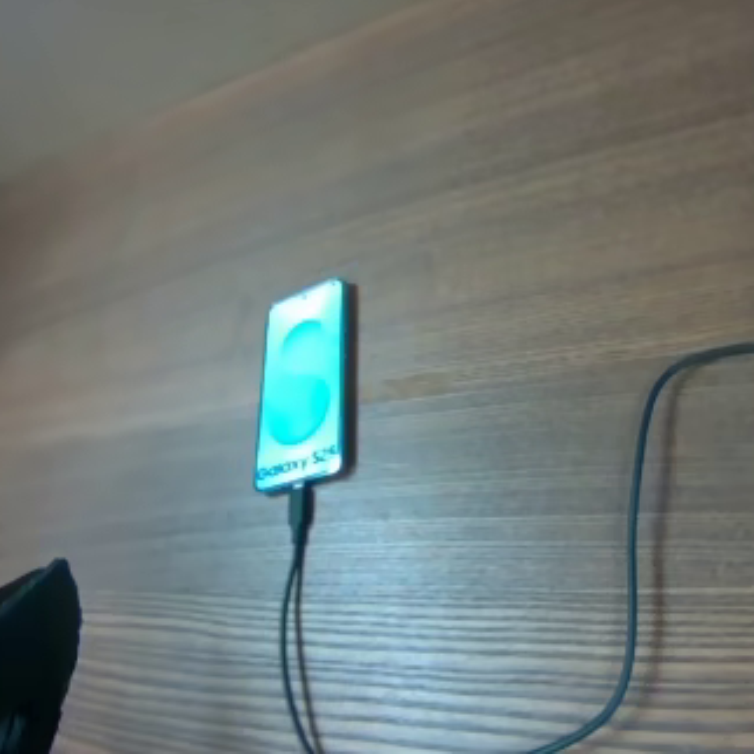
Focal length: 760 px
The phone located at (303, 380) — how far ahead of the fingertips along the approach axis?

Around 14.7 inches

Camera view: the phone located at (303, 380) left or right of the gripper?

Left

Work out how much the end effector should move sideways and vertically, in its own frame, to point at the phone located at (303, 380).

Left by 3.8 inches, down by 6.6 inches

